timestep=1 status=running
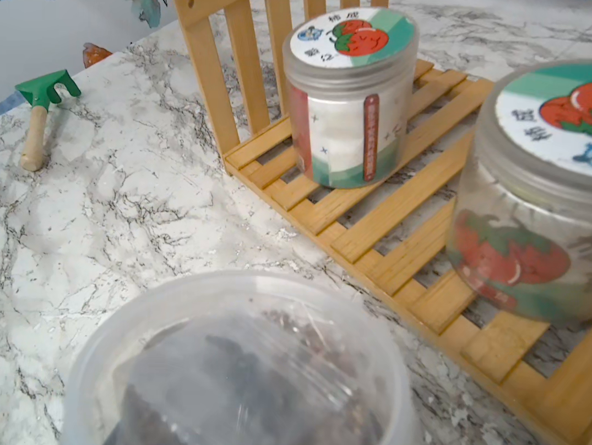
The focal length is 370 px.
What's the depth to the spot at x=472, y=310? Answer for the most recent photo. The camera is 23.0 cm from the spot at x=472, y=310.
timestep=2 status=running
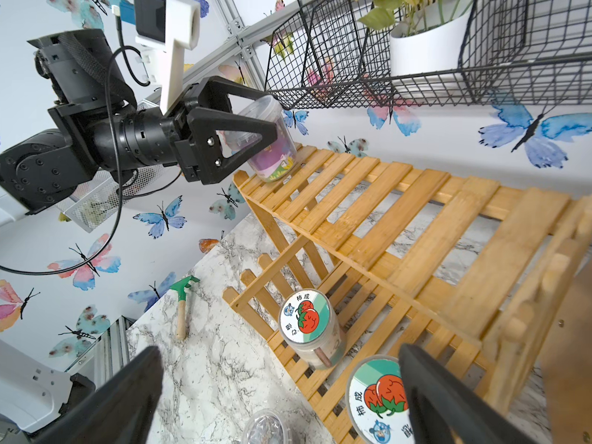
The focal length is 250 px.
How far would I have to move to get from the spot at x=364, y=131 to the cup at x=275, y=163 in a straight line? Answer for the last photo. Just about 39.5 cm.
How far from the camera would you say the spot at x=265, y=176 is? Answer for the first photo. Maybe 30.0 cm.
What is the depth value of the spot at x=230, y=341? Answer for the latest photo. Its depth is about 51.3 cm.
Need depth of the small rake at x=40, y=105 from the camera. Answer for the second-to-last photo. Looks like 41.6 cm.
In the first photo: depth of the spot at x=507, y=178 16.9 cm from the camera.
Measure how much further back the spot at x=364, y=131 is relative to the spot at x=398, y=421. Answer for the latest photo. The spot at x=364, y=131 is 34.0 cm farther back.
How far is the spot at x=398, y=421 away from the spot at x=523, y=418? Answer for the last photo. Estimated: 16.5 cm.
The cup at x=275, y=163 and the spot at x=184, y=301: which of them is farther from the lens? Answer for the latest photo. The spot at x=184, y=301, by depth.
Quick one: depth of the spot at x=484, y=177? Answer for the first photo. The depth is 18.3 cm.
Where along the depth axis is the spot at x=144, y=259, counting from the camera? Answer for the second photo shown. It's about 70.7 cm away.
